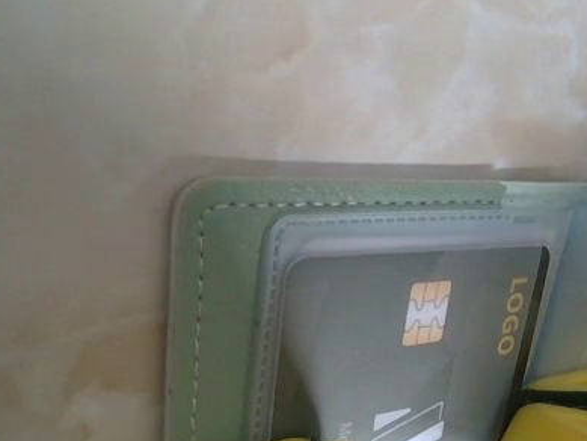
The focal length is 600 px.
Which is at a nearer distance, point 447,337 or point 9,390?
point 9,390

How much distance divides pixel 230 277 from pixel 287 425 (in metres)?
0.026

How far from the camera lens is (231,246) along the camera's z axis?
0.080m

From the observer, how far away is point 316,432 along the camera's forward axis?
0.092 metres

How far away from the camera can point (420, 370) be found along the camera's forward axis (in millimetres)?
99

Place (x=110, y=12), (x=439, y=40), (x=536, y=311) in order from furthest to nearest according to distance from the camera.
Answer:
(x=536, y=311) → (x=439, y=40) → (x=110, y=12)

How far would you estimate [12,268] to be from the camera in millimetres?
70

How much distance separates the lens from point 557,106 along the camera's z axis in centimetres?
10.7

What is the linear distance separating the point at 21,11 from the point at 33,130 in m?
0.012

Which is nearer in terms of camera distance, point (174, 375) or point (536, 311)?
point (174, 375)

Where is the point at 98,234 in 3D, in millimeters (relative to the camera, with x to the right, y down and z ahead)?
(-24, 2, 73)

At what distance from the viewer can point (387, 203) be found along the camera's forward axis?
9.1 cm

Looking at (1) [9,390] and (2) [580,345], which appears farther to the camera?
(2) [580,345]

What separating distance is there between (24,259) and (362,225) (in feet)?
0.150

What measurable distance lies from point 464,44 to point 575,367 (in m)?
0.076

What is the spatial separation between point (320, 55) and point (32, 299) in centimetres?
4.8

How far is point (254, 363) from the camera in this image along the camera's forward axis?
84mm

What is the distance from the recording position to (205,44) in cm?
7.3

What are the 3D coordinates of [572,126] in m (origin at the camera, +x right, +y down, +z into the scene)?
(0.053, -0.018, 0.111)

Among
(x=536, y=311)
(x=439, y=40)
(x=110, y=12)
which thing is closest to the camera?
(x=110, y=12)

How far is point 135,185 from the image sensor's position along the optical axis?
0.074 m

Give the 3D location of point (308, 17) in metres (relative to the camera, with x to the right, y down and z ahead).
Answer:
(0.002, -0.026, 0.079)
